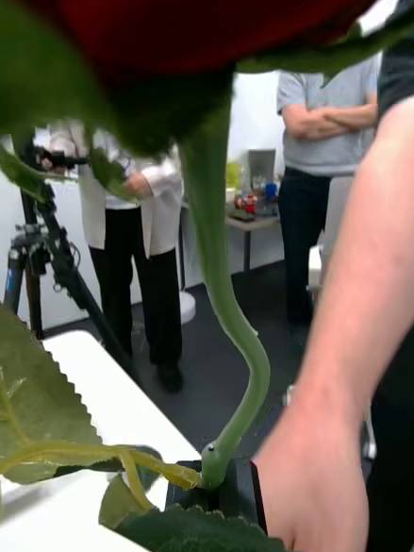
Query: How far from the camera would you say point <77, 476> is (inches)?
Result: 22.5 inches
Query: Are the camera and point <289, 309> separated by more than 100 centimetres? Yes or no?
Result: Yes
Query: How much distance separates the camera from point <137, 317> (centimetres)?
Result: 245.8 centimetres
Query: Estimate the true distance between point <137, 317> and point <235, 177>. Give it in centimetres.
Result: 112.9 centimetres
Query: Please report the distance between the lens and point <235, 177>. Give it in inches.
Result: 97.1 inches
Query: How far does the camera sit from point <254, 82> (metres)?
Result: 2.490 metres
